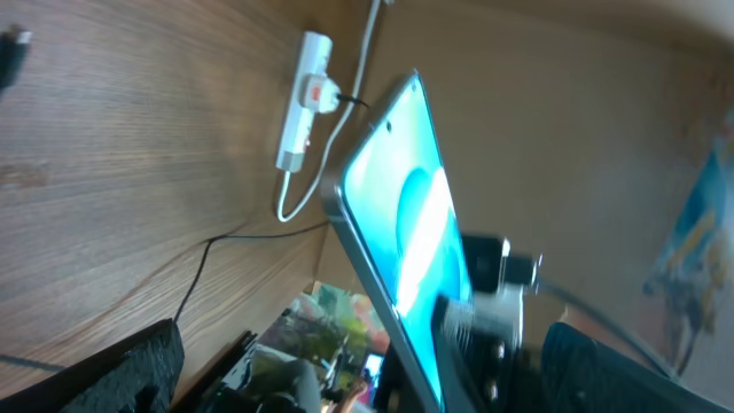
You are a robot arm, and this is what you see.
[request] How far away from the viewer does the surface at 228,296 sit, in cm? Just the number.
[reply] 54.6
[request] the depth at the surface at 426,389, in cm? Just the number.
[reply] 17.0
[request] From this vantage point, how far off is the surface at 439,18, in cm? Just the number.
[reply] 85.3
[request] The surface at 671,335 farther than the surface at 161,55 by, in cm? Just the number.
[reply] 209.4
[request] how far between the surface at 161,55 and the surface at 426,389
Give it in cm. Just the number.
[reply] 30.0
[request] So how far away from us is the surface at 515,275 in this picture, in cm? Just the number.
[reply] 24.2
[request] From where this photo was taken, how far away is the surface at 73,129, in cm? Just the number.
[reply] 24.0
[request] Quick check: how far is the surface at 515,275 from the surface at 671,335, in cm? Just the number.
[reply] 295.0
